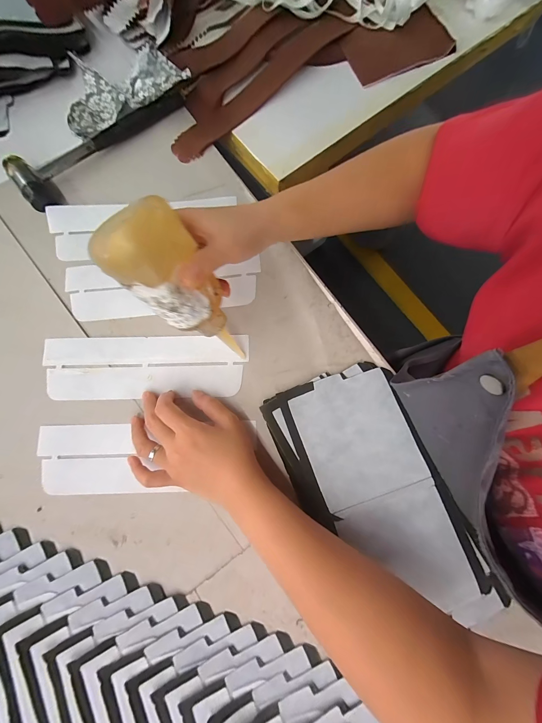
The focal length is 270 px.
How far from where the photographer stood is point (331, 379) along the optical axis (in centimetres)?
28.7

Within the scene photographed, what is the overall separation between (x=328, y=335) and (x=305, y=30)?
0.436 m

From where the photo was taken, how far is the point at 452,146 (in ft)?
0.787

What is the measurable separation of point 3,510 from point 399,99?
67.9 cm

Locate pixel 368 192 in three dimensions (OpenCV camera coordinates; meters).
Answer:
(0.098, -0.171, 0.274)

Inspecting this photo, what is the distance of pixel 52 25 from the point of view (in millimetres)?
351

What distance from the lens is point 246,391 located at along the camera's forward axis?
0.296 meters

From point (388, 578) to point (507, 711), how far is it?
0.251ft

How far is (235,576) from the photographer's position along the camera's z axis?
26.2 cm

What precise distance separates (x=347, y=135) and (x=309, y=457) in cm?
41.3

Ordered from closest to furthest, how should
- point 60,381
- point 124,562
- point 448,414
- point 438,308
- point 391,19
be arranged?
point 448,414 < point 124,562 < point 60,381 < point 391,19 < point 438,308

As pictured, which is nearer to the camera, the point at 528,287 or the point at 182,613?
the point at 528,287

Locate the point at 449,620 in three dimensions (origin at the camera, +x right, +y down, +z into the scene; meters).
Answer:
(0.129, 0.188, 0.197)

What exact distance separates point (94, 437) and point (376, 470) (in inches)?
11.58

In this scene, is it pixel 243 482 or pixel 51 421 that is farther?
pixel 51 421

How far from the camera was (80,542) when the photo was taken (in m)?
0.269

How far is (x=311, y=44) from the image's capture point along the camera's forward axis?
0.375 meters

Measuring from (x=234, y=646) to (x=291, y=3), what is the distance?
2.473 ft

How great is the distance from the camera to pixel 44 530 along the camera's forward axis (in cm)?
27.0

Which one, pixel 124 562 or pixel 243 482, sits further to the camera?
pixel 124 562

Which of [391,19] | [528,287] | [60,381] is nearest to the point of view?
[528,287]

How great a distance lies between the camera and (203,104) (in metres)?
0.361

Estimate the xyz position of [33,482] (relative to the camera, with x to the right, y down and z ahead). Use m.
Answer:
(-0.244, 0.124, 0.278)
